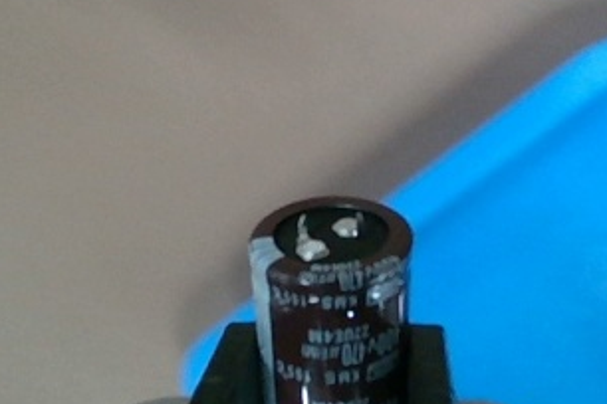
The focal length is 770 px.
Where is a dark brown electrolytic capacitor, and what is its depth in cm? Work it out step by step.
Pixel: (330, 337)
Opposite edges: (258, 336), (405, 336)
Apparent span = 405 − 258 = 147 px
Real span ≈ 2.7 cm
Depth = focal length × real span / apparent span = 770 × 2.7 / 147 = 14.1 cm
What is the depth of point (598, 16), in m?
0.29
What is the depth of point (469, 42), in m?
0.30
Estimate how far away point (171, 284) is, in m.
0.35
